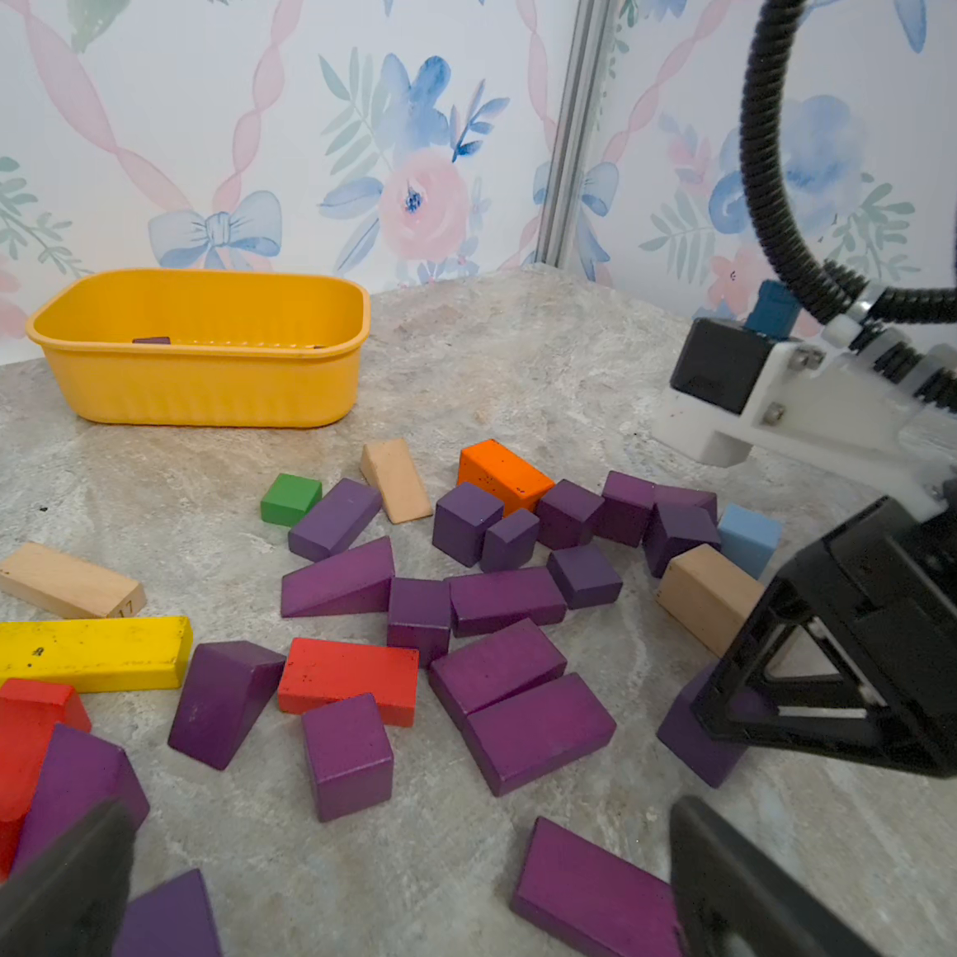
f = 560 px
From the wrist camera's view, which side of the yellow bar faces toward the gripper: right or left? right
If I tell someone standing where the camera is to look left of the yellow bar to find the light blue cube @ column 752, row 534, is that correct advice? no
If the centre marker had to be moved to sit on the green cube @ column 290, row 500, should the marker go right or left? left
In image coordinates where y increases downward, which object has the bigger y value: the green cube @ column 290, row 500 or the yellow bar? the yellow bar
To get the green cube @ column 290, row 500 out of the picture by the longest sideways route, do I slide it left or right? right
